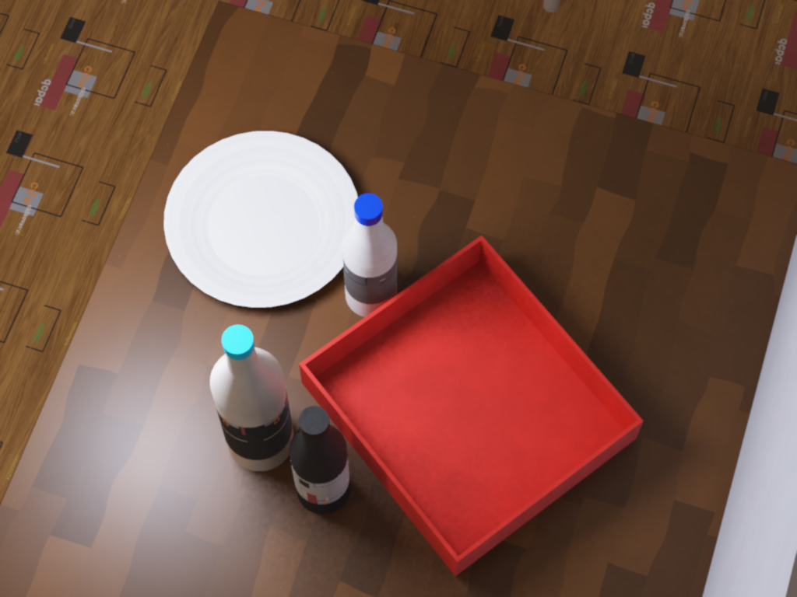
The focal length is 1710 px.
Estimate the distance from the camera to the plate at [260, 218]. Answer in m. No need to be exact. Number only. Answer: 2.0
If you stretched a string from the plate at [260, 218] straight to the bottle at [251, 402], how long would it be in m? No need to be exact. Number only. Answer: 0.4
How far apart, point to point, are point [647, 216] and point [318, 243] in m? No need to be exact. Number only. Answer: 0.4
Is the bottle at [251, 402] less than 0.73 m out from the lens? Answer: No.
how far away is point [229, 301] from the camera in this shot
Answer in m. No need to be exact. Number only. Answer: 2.0
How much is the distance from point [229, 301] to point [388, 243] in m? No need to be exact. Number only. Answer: 0.2
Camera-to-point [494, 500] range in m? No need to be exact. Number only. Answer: 1.9
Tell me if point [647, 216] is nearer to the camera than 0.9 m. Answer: No.
